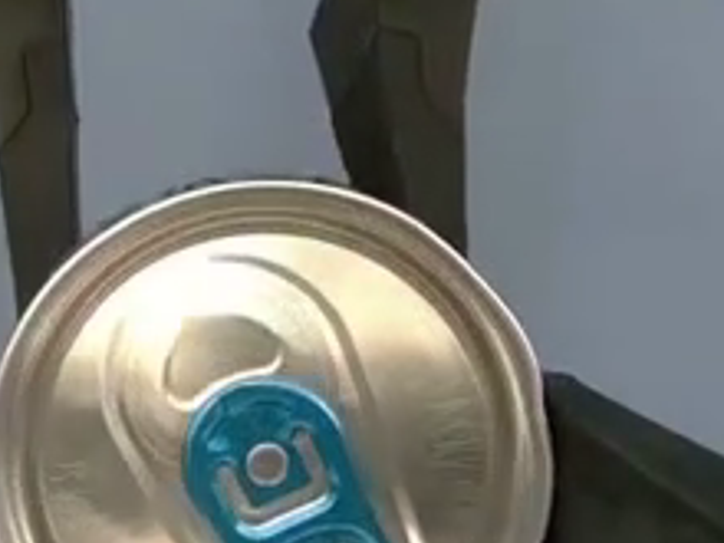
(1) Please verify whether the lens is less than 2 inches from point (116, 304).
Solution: No
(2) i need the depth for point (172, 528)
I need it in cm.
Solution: Approx. 9.4 centimetres
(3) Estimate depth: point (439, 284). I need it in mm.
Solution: Approx. 102 millimetres
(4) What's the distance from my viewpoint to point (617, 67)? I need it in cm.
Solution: Approx. 39.2 centimetres
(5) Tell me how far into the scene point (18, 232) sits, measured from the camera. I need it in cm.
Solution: Approx. 14.9 centimetres
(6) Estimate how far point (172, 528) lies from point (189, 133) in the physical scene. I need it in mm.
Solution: Approx. 288 millimetres
